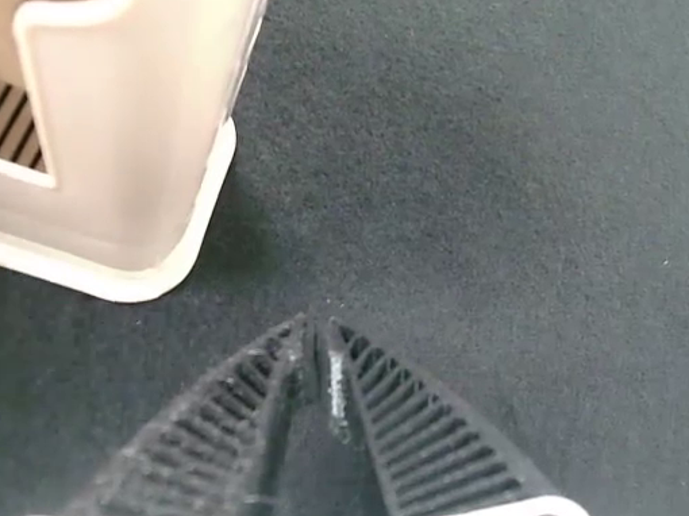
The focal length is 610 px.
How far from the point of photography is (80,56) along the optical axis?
0.10m

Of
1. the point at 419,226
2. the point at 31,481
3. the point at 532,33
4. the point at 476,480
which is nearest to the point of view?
the point at 476,480

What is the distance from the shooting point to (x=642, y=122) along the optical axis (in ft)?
0.97

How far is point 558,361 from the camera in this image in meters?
0.23

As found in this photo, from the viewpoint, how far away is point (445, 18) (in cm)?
28.4

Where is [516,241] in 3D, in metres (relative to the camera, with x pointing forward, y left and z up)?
(0.250, -0.072, 0.007)

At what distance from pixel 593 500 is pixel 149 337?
0.17 m

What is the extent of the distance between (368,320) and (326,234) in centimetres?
3.6

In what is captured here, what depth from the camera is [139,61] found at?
0.11 meters

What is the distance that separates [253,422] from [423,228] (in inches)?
5.80

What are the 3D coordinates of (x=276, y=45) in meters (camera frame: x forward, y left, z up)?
(0.252, 0.027, 0.086)

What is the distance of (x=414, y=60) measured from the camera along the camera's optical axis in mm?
270

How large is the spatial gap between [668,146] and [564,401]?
5.98 inches

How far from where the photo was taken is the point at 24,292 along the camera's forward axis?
0.19m

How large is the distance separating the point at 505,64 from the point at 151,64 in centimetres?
21.5

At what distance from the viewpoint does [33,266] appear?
19.2 cm

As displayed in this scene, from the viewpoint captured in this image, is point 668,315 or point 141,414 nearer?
point 141,414

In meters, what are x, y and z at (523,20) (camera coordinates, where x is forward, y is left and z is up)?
(0.298, -0.089, 0.118)

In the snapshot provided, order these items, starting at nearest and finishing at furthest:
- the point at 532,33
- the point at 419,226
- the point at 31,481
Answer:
the point at 31,481 → the point at 419,226 → the point at 532,33

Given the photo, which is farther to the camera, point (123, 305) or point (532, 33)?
point (532, 33)

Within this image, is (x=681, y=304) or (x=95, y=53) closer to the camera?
(x=95, y=53)

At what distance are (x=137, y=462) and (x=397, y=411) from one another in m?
0.04

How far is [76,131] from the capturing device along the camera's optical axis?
0.13 meters
